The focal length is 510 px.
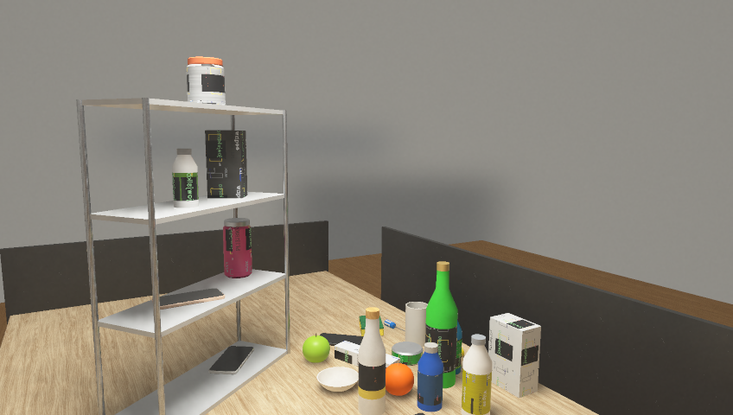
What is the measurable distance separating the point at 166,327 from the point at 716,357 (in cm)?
122.5

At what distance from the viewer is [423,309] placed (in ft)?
4.741

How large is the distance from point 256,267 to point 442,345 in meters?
1.106

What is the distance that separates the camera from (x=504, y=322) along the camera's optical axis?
1.209 meters

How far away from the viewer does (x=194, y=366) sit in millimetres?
1329

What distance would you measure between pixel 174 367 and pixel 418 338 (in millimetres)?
667

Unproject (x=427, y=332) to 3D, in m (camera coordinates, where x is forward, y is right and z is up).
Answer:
(1.225, 0.147, -0.302)

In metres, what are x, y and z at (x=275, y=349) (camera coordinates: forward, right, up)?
(1.410, -0.254, -0.396)

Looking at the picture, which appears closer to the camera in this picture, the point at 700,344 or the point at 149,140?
the point at 149,140

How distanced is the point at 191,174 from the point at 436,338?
674mm

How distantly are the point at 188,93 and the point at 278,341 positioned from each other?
75.5 cm

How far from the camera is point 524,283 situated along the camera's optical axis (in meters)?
1.670

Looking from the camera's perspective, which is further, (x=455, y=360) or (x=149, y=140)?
(x=455, y=360)

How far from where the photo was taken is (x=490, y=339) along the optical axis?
1246 millimetres

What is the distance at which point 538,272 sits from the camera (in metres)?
1.620

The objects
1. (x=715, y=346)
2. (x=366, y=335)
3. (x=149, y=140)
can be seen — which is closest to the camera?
(x=149, y=140)

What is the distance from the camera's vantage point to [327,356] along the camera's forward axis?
1.346 m

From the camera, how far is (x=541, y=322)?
161.8 centimetres

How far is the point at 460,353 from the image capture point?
1.292m

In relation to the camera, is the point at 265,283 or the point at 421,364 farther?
the point at 265,283

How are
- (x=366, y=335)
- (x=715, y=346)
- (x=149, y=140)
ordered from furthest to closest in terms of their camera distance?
(x=715, y=346)
(x=366, y=335)
(x=149, y=140)

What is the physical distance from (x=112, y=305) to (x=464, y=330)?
129.0cm

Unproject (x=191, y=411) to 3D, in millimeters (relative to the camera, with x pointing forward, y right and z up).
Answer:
(1094, -378, -440)
